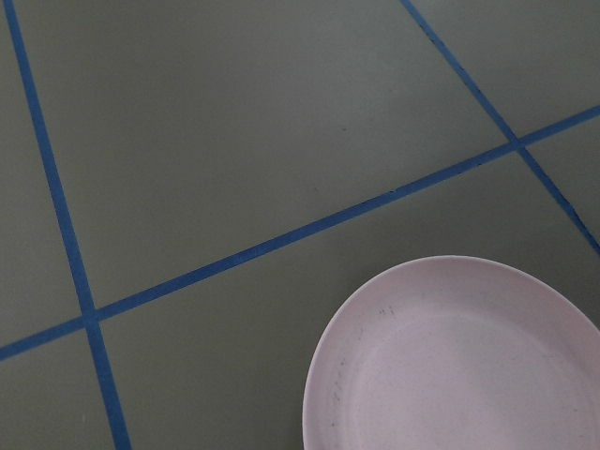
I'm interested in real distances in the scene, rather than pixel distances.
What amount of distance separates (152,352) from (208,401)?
0.056 meters

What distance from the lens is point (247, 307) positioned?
339mm

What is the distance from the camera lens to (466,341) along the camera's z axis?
1.081 ft

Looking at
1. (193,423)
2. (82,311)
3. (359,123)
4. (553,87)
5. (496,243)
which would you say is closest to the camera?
(193,423)

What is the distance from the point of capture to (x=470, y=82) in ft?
1.438

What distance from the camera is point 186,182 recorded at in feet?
1.249

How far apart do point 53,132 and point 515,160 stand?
0.423m

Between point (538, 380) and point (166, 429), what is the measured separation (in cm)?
26.9

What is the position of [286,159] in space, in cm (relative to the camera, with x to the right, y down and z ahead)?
(-1.3, -6.1, 39.4)

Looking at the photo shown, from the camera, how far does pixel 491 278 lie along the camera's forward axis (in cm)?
32.8

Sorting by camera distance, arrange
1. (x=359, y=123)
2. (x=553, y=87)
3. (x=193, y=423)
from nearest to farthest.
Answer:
(x=193, y=423) → (x=359, y=123) → (x=553, y=87)

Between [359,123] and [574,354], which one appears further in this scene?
[359,123]

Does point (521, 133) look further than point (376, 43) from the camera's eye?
No

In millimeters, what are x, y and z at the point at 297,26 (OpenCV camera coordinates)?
(-3, -212, 460)

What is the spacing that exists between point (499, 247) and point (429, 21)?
0.861 ft

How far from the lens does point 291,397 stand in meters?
0.316

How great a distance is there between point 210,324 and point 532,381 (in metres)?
0.241

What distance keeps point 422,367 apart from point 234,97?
293 mm

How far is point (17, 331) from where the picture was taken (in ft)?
1.066

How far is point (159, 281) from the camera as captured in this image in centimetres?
34.4

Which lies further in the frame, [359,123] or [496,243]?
[359,123]

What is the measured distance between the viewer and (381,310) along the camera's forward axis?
327mm

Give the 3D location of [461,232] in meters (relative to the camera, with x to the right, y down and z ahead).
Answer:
(0.137, 0.005, 0.371)
